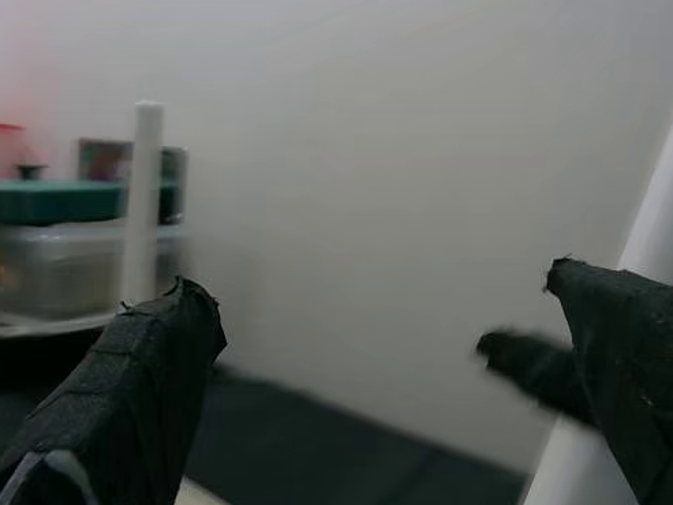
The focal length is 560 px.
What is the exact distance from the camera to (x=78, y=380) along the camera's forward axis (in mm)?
73

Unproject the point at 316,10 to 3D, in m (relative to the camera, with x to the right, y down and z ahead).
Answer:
(-0.030, -0.362, 0.815)

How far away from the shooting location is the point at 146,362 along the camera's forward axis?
0.244ft

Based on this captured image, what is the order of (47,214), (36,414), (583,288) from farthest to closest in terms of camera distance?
(47,214) > (583,288) > (36,414)

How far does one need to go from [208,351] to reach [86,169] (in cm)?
106.8

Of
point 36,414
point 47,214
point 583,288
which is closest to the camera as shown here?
point 36,414

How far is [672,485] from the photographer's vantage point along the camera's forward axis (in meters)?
0.067

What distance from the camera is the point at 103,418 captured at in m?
0.065

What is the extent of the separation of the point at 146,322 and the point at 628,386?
0.069 m

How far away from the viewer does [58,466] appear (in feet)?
0.200

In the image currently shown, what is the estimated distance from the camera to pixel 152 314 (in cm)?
8.4

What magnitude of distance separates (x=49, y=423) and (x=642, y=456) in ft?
0.241

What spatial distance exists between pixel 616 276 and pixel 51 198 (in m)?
0.927

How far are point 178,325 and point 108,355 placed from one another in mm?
11

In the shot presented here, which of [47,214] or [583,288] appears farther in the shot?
[47,214]

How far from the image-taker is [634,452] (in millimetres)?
73

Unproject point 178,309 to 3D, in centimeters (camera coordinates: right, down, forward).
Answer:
(-2.4, 0.9, 8.6)

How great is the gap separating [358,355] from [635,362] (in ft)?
2.529

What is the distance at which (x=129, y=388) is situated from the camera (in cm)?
7.0

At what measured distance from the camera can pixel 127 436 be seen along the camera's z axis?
6.8cm

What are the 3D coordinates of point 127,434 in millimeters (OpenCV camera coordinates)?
(-25, 22, 68)
